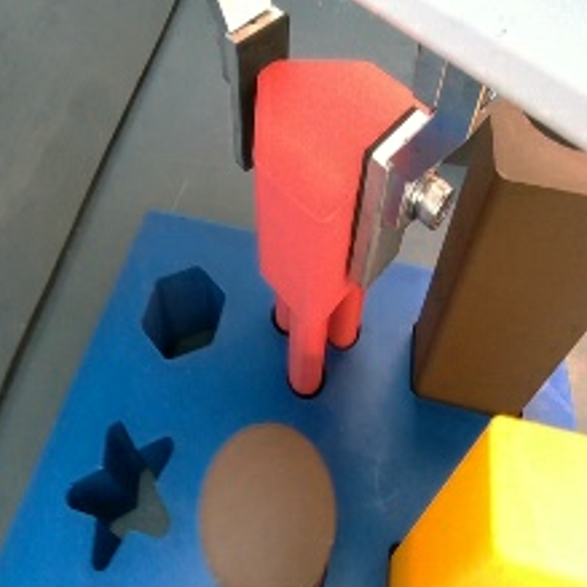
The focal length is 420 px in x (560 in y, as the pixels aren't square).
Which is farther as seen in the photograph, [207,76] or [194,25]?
[194,25]

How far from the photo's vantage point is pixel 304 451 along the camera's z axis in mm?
130

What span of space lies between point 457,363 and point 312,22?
0.349 metres

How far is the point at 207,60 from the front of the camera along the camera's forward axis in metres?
0.400

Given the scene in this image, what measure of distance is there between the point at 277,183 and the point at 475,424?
12.7 centimetres

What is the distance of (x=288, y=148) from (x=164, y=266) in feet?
0.413

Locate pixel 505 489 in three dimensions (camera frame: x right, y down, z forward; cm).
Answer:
(3.9, 2.7, 7.8)

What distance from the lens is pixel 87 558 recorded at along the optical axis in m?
0.165

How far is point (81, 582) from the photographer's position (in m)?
0.161

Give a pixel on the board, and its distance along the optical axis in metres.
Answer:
[100,395], 0.196 metres

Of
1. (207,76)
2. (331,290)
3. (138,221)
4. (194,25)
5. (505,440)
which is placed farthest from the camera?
(194,25)

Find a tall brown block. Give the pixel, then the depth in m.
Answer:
(521,266), 0.132 m

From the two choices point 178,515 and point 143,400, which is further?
point 143,400

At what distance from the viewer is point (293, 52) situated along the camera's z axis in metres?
0.406

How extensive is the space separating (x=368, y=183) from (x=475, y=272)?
4.7 cm

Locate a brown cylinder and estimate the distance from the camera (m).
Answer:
(269, 518), 0.122 m

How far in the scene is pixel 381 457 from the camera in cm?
18.4

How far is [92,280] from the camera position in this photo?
0.287m

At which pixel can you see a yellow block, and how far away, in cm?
(524, 534), 7.4 cm

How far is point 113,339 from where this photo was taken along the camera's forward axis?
0.686 ft

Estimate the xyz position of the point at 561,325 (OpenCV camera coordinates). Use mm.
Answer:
(92, 8, 145)
